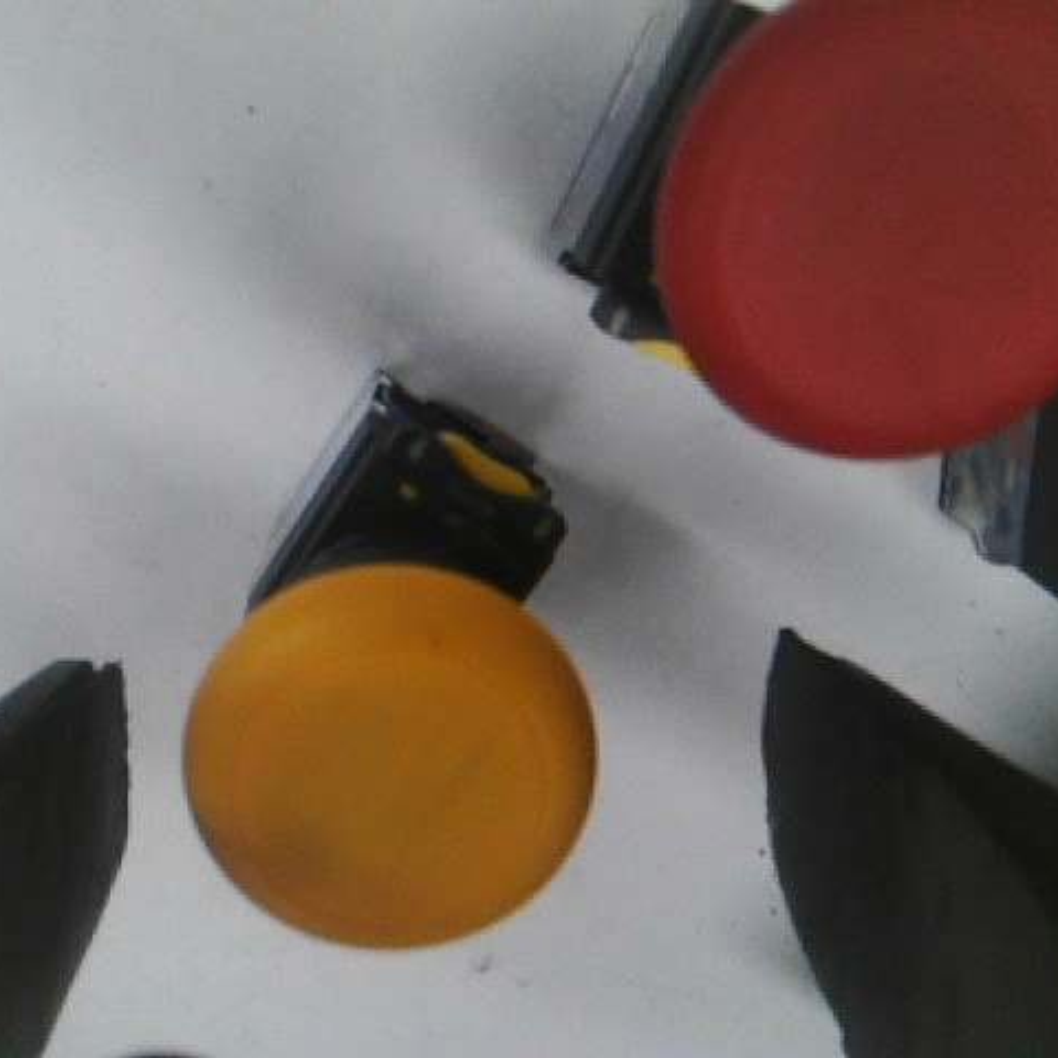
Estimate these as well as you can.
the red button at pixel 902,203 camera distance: 0.084 m
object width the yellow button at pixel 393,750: 0.038 m
